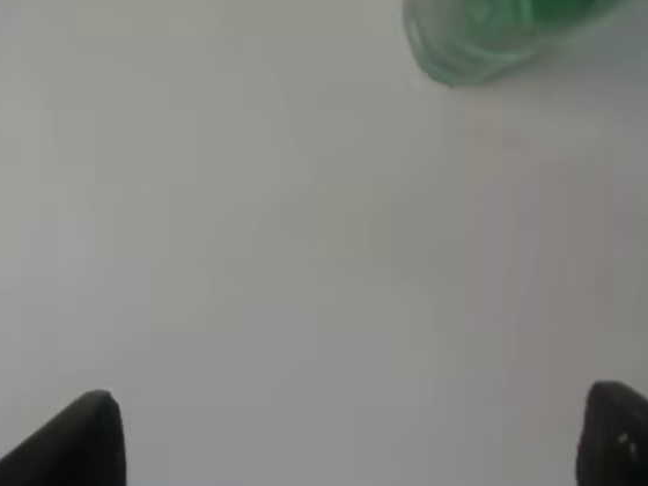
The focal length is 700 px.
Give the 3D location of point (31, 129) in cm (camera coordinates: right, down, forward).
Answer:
(-15.3, -6.0, 36.8)

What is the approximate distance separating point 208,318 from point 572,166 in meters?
0.210

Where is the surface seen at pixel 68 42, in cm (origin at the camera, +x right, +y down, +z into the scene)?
(-13.2, -10.4, 36.5)

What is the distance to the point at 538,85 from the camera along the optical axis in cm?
37.2

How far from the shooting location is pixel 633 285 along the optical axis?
0.378 metres

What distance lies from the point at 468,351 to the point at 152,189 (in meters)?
0.190

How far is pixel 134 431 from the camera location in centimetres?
38.2

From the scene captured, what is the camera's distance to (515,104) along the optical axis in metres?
0.373

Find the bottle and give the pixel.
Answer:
(513,7)

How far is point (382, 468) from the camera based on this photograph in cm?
38.6

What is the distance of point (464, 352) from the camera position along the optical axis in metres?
0.382

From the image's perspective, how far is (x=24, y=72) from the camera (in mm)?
366

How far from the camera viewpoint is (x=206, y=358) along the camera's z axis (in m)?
0.380

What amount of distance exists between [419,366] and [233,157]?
0.493 ft

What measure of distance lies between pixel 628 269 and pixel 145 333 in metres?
0.259
